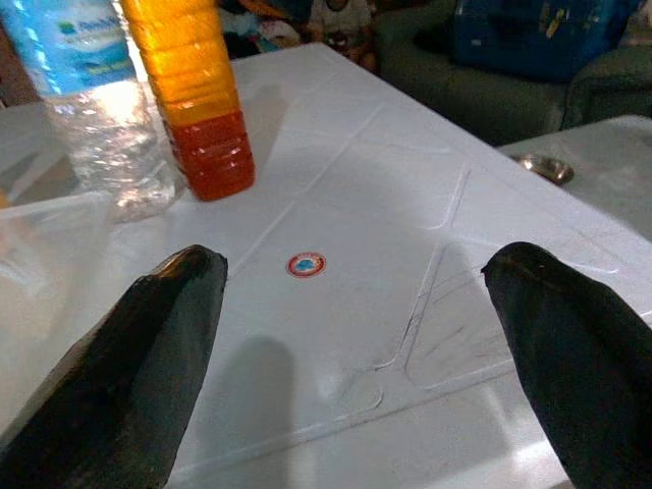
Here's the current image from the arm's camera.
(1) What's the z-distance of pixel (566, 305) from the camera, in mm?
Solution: 74 millimetres.
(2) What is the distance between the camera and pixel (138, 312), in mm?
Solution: 68 millimetres.
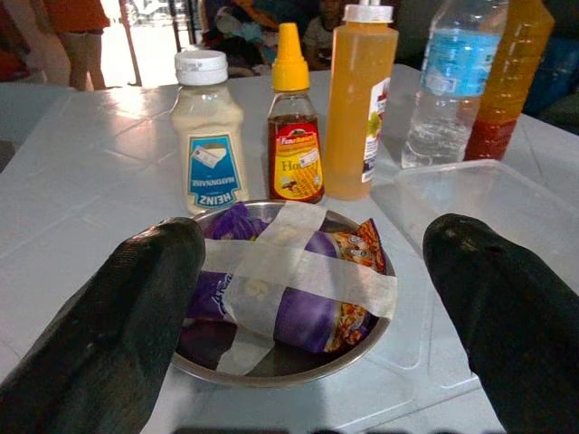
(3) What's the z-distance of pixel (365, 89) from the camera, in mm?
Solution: 311 millimetres.
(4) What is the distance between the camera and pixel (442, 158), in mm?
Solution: 397 millimetres.
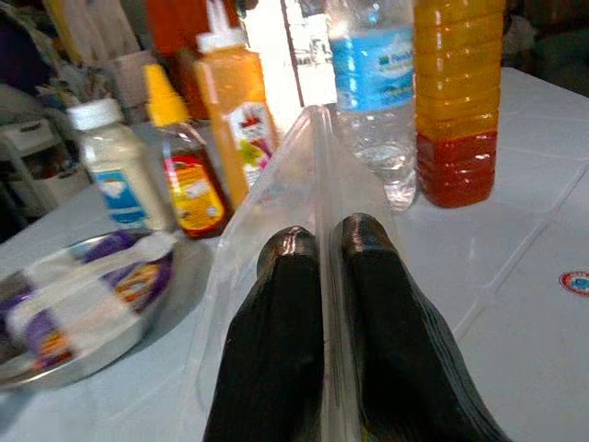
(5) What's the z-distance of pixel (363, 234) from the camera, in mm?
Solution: 84 millimetres.
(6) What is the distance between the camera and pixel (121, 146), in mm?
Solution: 339 millimetres.
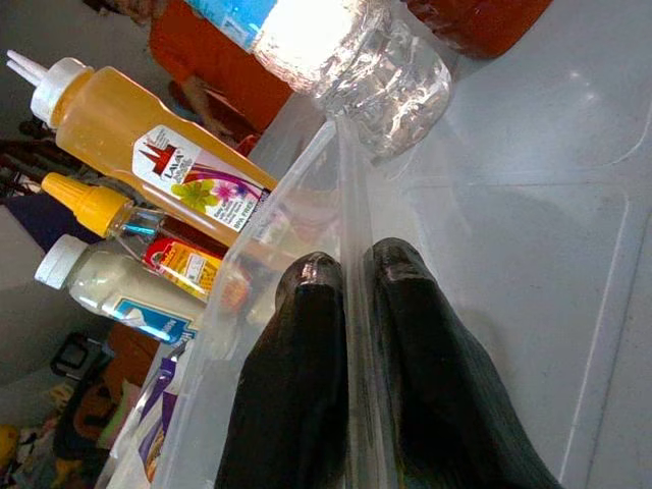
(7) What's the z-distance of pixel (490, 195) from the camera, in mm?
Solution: 145 millimetres.
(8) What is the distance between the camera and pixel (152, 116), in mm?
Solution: 229 millimetres.
